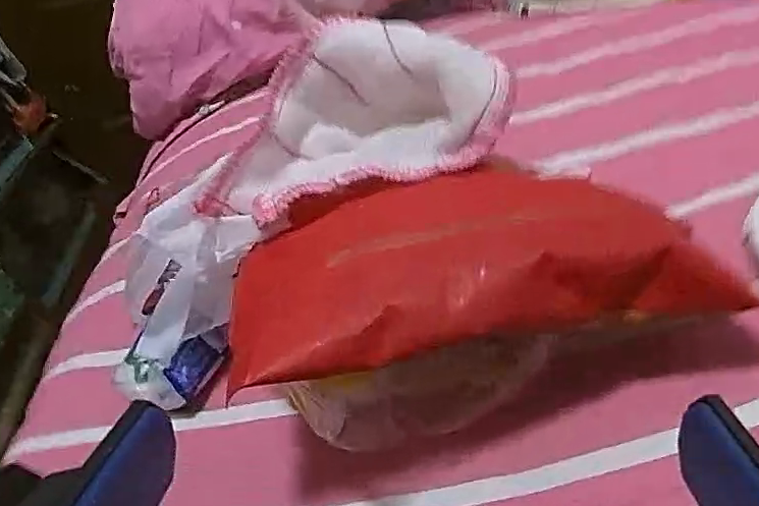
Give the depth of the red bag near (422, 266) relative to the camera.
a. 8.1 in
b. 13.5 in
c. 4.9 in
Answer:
a
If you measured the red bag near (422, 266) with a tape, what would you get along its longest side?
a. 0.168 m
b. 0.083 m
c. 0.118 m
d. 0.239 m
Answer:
a
